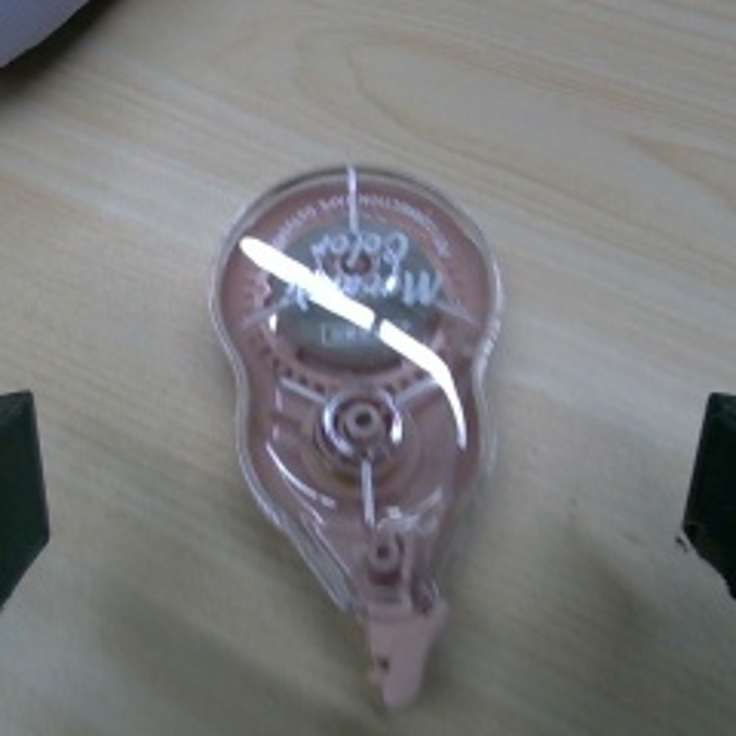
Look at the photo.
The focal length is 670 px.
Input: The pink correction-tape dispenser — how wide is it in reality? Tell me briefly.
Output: Around 4.2cm, I'd say.
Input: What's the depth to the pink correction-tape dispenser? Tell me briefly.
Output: Roughly 11.7cm.
